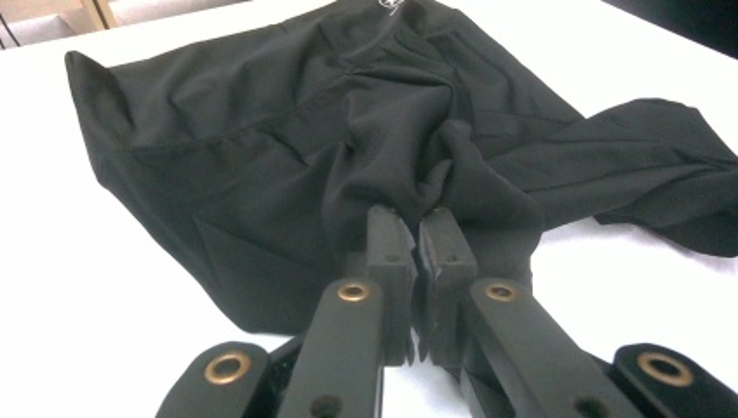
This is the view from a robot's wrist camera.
[request] Pixel (x=510, y=20): more than 24 cm from the lens or not? Answer in JSON.
[reply] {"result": true}
[request] Find the depth of pixel (x=16, y=251). Report lengths in centimeters. Answer in JSON.
[reply] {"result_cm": 17.0}
[request] Tell me the distance from the viewpoint to pixel (x=256, y=117). Report lengths in centimeters. Answer in JSON.
[reply] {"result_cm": 23.4}
[request] Pixel (x=26, y=23) — depth in centimeters? Answer in JSON.
[reply] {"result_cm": 110.8}
